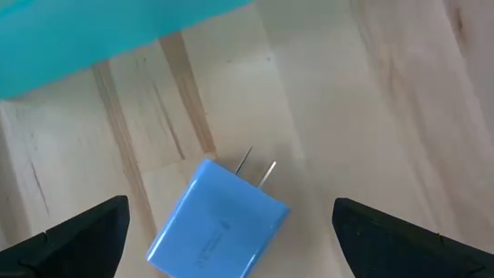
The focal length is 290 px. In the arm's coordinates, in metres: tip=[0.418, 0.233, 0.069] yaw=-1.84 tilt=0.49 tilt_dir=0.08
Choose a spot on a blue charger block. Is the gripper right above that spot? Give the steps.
Blue charger block: at (219, 232)
Spot straight below the gripper: (237, 213)
Gap right in the picture ≈ -0.007 m
Gap up in the picture ≈ -0.008 m
Picture right, in the arm's axes = (cos(yaw), sin(yaw)) = (cos(-1.84), sin(-1.84)) = (-0.266, -0.964)
Picture up, in the arm's axes = (-sin(yaw), cos(yaw)) = (0.964, -0.266)
Move = gap right × picture right + gap up × picture up = -0.007 × (-0.266, -0.964) + (-0.008) × (0.964, -0.266) = (-0.006, 0.009) m
Goal = tip + move = (0.418, 0.233) + (-0.006, 0.009) = (0.412, 0.242) m
Length of the move = √((-0.006)² + 0.009²) = 0.011 m
Lined up (within 0.02 m)? 0.011 < 0.02, so yes
